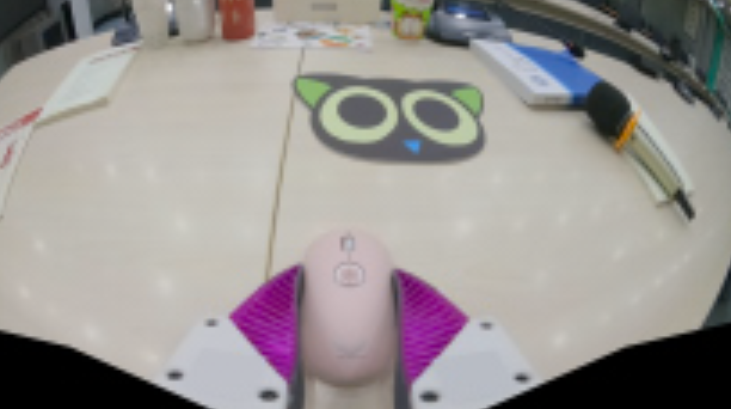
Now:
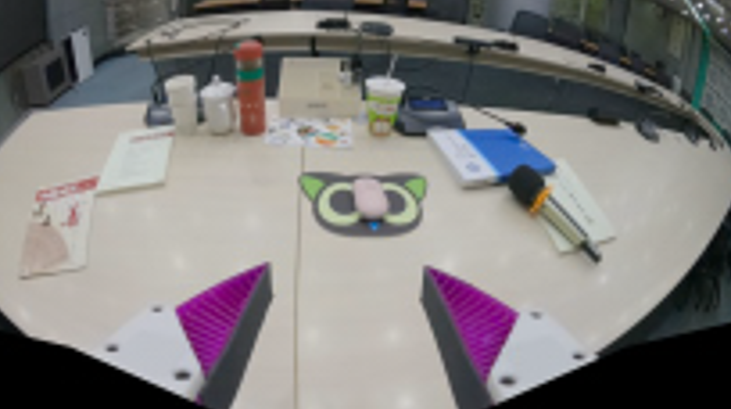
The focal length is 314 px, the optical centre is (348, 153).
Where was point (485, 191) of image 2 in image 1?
[557, 114]
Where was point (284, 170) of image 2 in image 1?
[274, 72]
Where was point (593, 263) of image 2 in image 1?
[686, 220]
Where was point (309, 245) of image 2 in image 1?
[301, 171]
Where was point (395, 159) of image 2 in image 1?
[433, 66]
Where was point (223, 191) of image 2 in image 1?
[181, 101]
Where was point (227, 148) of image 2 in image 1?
[201, 55]
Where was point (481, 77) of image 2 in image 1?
hidden
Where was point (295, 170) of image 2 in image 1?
[289, 72]
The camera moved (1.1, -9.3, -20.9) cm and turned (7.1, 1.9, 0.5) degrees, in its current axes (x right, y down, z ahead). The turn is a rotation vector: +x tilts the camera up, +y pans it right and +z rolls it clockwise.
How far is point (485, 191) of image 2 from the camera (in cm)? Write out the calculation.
In image 1: (557, 114)
Lens distortion: too large to triangulate
Depth by eye ≈ 61.7 cm
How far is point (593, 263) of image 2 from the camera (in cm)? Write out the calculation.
In image 1: (686, 220)
Lens distortion: too large to triangulate
Depth by eye ≈ 44.0 cm
